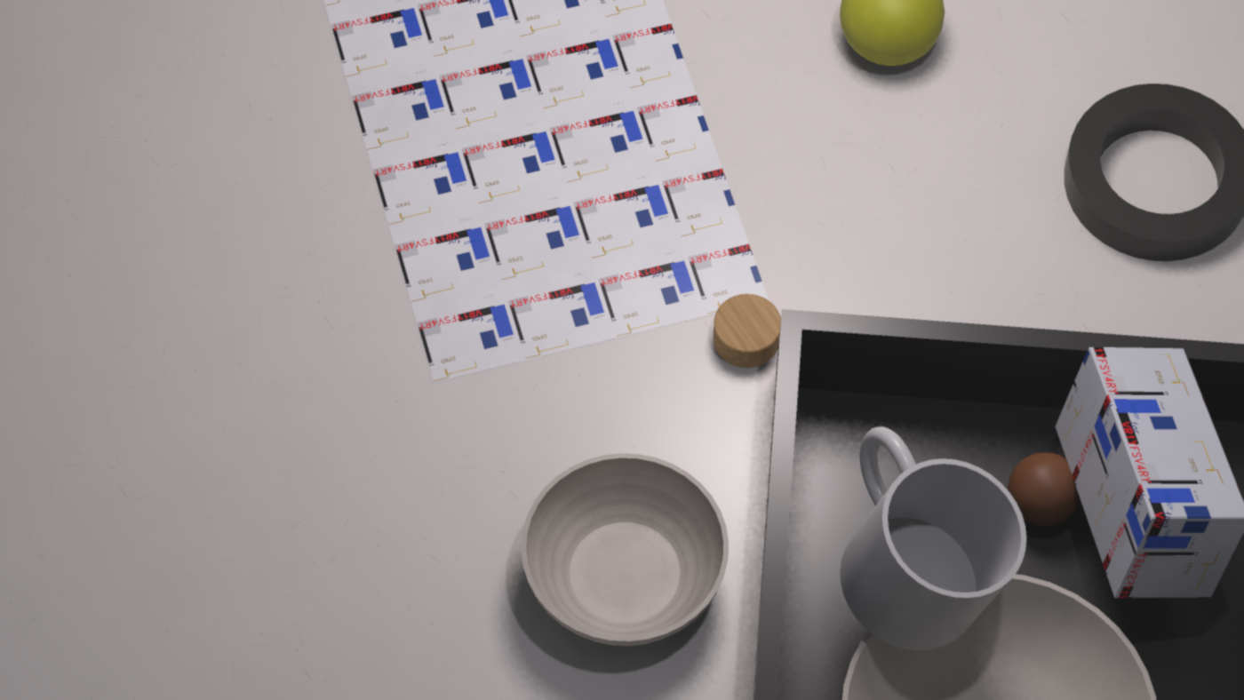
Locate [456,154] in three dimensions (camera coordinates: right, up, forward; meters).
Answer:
(-0.103, 0.122, 1.957)

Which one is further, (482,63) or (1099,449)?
(482,63)

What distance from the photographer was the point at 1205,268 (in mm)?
1918

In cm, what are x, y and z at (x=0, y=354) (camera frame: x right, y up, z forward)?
(-37.4, -0.3, 188.7)

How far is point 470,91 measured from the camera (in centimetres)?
198.0

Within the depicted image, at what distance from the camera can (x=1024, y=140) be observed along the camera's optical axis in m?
1.963

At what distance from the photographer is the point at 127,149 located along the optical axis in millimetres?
1959

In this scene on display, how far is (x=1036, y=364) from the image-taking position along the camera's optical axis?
182.4 cm

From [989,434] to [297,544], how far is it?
0.413 meters

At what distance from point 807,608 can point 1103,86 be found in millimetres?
413

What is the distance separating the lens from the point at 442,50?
6.546 feet

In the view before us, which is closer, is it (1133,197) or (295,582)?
(295,582)

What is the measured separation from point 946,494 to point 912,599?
7.9 centimetres

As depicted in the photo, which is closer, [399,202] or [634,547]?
[634,547]

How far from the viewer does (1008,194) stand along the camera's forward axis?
1944 mm

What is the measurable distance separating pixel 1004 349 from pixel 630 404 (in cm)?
22.7

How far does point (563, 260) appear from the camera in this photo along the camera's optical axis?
1.920 meters
